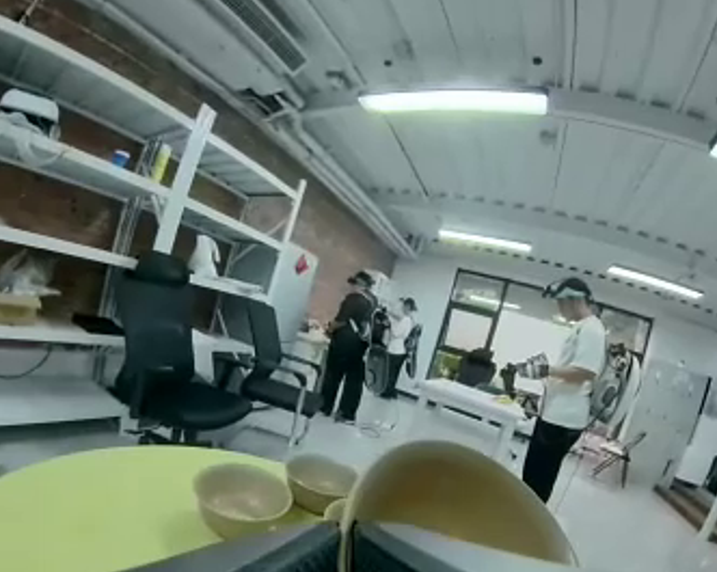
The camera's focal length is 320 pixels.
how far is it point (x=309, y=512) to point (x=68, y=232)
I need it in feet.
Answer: 7.6 feet.
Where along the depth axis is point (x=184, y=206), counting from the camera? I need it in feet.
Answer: 6.0 feet.
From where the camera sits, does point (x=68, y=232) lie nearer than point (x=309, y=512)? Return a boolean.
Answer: False
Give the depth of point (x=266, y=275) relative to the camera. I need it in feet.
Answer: 8.7 feet.
